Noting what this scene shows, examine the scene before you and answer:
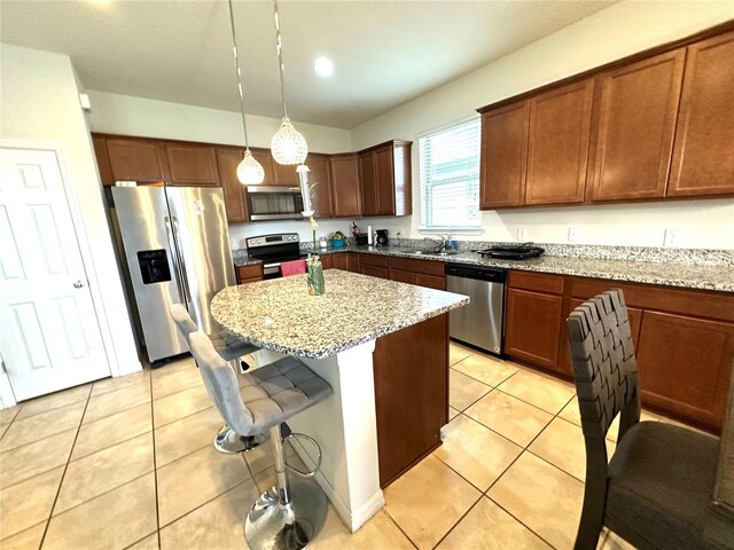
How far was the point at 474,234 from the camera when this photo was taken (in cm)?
329

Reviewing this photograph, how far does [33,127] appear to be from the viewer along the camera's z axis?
2.30 m

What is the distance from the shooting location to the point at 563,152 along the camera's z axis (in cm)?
228

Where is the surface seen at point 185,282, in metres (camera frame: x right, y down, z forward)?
(-1.84, 0.08, 2.96)

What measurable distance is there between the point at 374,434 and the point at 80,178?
314 cm

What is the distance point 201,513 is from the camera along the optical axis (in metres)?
1.41

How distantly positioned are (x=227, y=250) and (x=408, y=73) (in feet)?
8.67

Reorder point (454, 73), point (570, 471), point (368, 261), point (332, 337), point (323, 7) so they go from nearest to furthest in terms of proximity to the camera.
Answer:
1. point (332, 337)
2. point (570, 471)
3. point (323, 7)
4. point (454, 73)
5. point (368, 261)

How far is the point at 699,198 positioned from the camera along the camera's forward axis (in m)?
1.80

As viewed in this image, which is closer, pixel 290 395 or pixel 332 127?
pixel 290 395

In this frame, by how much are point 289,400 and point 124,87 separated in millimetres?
3697

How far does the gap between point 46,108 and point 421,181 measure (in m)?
3.59

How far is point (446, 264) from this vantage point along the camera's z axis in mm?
2924

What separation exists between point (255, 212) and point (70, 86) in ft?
6.00

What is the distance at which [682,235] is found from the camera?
79.2 inches

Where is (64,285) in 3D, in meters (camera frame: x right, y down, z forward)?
(-2.59, 0.09, 2.51)

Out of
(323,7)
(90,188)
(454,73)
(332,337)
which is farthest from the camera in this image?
(454,73)

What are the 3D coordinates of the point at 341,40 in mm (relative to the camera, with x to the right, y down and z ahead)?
(-210, -1905, 2375)

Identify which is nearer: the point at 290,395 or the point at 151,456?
the point at 290,395

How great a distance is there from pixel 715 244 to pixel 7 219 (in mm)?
5076

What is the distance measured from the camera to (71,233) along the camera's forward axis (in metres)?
2.49

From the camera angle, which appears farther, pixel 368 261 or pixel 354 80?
pixel 368 261

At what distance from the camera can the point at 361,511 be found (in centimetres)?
131
